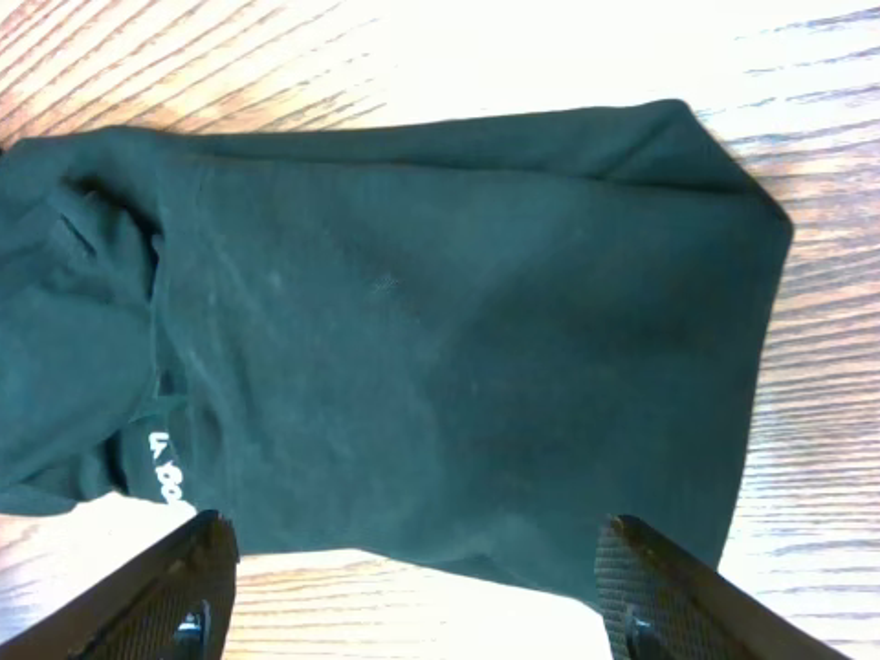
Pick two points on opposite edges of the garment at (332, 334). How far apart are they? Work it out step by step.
True size ≈ 15.7 cm
Endpoints: (323, 132), (342, 548)
Apparent size = sqrt((342 - 323)^2 + (548 - 132)^2) = 416 px
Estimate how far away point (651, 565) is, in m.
0.075
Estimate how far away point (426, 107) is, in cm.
19.7
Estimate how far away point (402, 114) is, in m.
0.200
